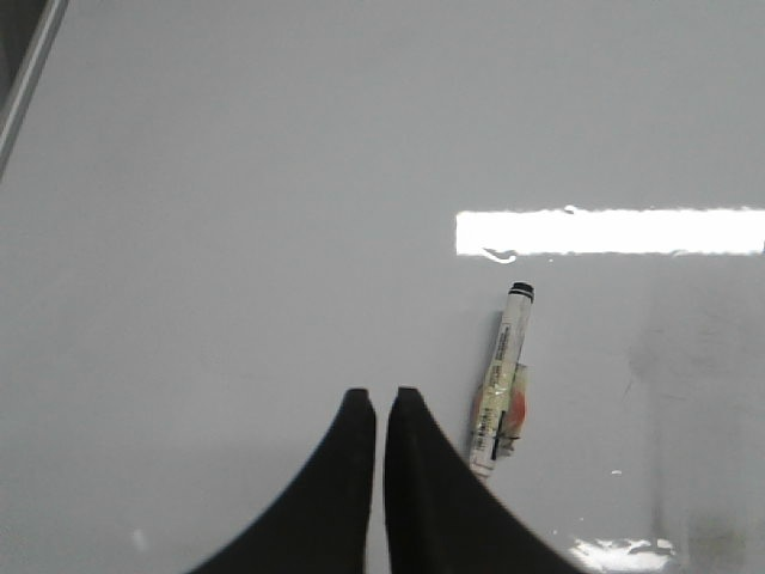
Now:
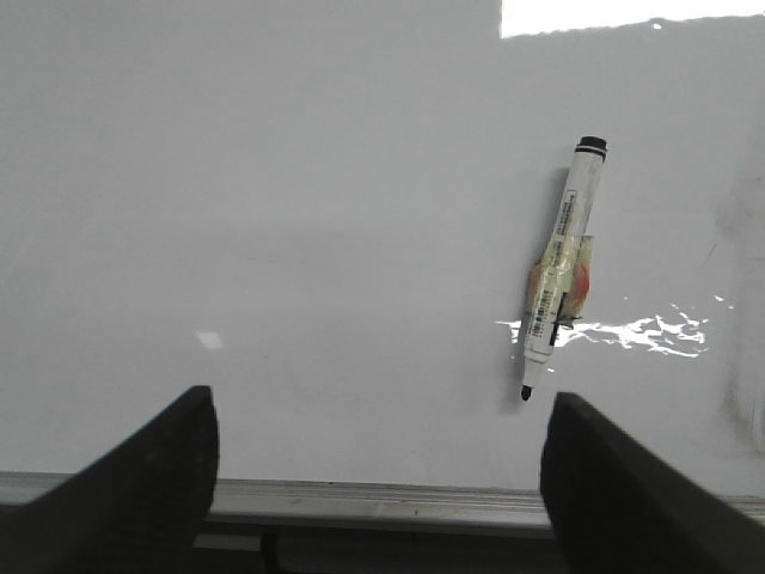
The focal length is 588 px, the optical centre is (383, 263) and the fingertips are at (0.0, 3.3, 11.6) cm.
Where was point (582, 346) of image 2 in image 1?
[523, 464]
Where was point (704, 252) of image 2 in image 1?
[622, 388]
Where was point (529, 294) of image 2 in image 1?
[473, 416]
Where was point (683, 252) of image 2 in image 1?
[604, 387]
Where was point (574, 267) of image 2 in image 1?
[511, 389]
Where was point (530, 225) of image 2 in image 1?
[473, 356]
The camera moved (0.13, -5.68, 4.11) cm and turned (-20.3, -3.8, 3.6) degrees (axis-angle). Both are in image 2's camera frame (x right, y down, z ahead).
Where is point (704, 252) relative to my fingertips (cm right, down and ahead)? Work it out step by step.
In image 1: (622, 388)
Lens distortion: small
With the camera's turn undone = (622, 388) rotated by (20.3, 3.8, -3.6) degrees = (668, 161)
Disparity in y = 161 - 252 = -91 px
Pixels from centre = 161 - 263 = -102 px
Depth = (focal length × move down - pixels from centre × move ahead) / disparity = (588 × (-5.68) - (-102) × 4.11) / (-91) = (-3339.84 - (-419.22)) / (-91) = -2920.62 / (-91) = 32.1 cm
Right of the camera ≈ 17.3 cm
Down from the camera ≈ -0.6 cm
From the fingertips = (right, down, depth) - fingertips = (17.3, -0.6, 32.1) - (0.0, 3.3, 11.6) = (17.3, -3.9, 20.5) cm
Would the fingertips close on that exact spot? no
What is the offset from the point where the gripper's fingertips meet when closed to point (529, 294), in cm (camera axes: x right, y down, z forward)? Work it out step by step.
In image 1: (473, 416)
Lens distortion: small
With the camera's turn undone = (473, 416) rotated by (20.3, 3.8, -3.6) degrees = (514, 198)
Disparity in y = 198 - 294 = -96 px
Pixels from centre = 198 - 263 = -65 px
Depth = (focal length × move down - pixels from centre × move ahead) / disparity = (588 × (-5.68) - (-65) × 4.11) / (-96) = (-3339.84 - (-267.15)) / (-96) = -3072.69 / (-96) = 32.0 cm
Right of the camera = (x - centre x) × depth / focal length = (529 - 383) × 32.0 / 588 = 7.9 cm
Down from the camera = (y - centre y) × depth / focal length = (294 - 263) × 32.0 / 588 = 1.7 cm
From the fingertips = (right, down, depth) - fingertips = (7.9, 1.7, 32.0) - (0.0, 3.3, 11.6) = (7.9, -1.6, 20.4) cm
Would the fingertips close on that exact spot? no
